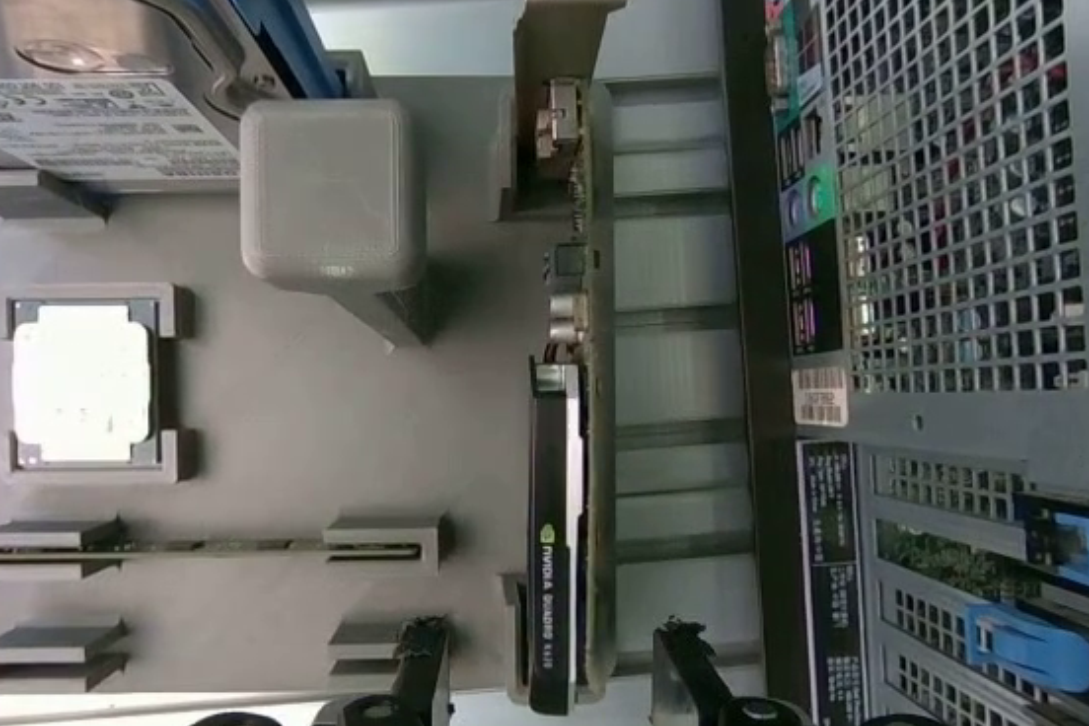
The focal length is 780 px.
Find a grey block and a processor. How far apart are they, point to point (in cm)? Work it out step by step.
Grey block: pixel (330, 194), depth ≈ 12.3 cm
Processor: pixel (79, 379), depth ≈ 24.6 cm
Difference across the image ≈ 11.1 cm
Depth difference = 24.6 − 12.3 = 12.3 cm
Straight-line distance = √(difference across the image² + depth difference²) = √(11.1² + 12.3²) = 16.6 cm
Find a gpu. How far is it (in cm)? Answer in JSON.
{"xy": [555, 508], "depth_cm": 19.0}
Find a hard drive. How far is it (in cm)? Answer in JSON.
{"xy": [60, 54], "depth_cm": 15.2}
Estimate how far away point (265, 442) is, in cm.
26.3
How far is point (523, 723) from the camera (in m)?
0.274
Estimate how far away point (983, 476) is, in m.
0.180
